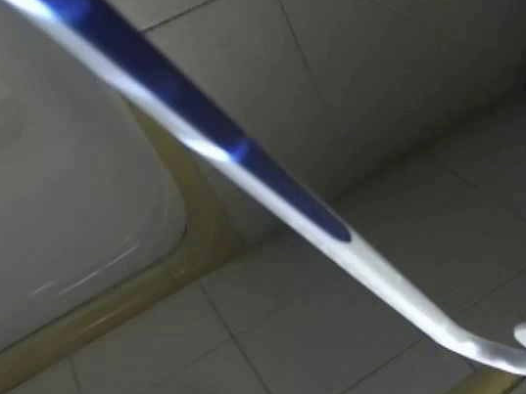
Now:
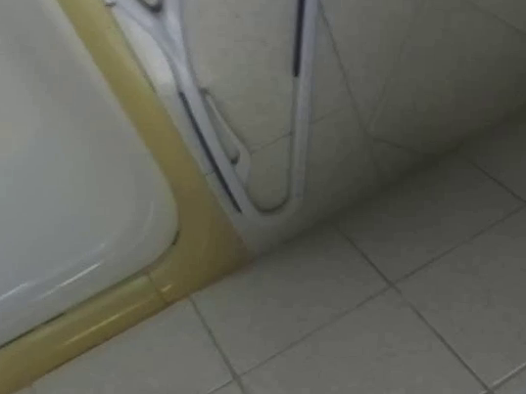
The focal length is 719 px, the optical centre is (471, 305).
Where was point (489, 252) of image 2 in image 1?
[442, 228]
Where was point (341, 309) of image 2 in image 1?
[320, 281]
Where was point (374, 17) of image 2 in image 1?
[339, 41]
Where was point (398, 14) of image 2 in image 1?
[359, 38]
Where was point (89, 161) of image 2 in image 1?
[114, 175]
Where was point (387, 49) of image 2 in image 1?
[352, 67]
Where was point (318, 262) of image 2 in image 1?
[304, 247]
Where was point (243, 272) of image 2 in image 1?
[242, 259]
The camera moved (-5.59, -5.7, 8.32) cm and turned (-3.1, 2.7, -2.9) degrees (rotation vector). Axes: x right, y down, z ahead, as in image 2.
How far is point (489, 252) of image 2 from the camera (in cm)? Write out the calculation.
Match in image 1: (442, 228)
Lens distortion: small
Corrected for the turn = (442, 228) rotated by (3.1, -2.7, 2.9) degrees = (413, 186)
Disparity in x = 413 − 489 = -76 px
Pixels from centre = 413 − 471 = -58 px
Depth = (focal length × move right − pixels from centre × move ahead) / disparity = (719 × (-5.59) − (-58) × 8.32) / (-76) = (-4019.21 − (-482.56)) / (-76) = -3536.65 / (-76) = 46.5 cm
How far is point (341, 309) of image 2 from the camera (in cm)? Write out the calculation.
Match in image 1: (320, 281)
Lens distortion: small
Corrected for the turn = (320, 281) rotated by (3.1, -2.7, 2.9) degrees = (286, 233)
Disparity in y = 233 − 309 = -76 px
Pixels from centre = 233 − 305 = -72 px
Depth = (focal length × move down − pixels from centre × move ahead) / disparity = (719 × (-5.7) − (-72) × 8.32) / (-76) = (-4098.3 − (-599.04)) / (-76) = -3499.26 / (-76) = 46.0 cm
